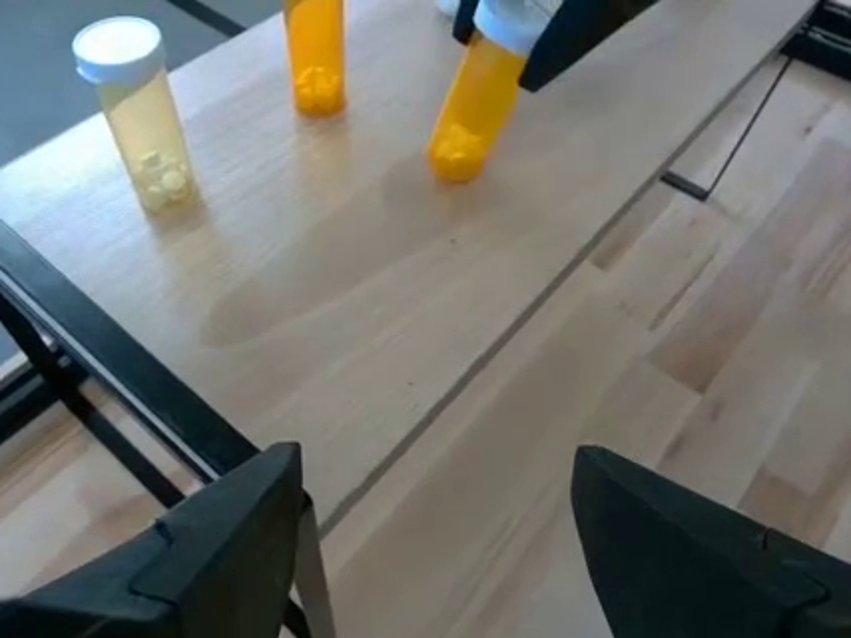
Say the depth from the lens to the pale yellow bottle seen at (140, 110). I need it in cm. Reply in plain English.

20.4 cm from the camera.

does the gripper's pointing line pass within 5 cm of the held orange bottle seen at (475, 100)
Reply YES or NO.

NO.

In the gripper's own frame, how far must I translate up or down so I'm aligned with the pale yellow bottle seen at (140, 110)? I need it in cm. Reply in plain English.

Shift 6.1 cm up.

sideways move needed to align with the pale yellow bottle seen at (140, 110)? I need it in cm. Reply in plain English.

It's 9.0 cm left.

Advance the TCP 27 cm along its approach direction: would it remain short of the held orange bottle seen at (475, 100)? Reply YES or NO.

NO.

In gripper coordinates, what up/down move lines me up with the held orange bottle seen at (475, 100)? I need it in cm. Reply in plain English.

You'd move 6.5 cm up.

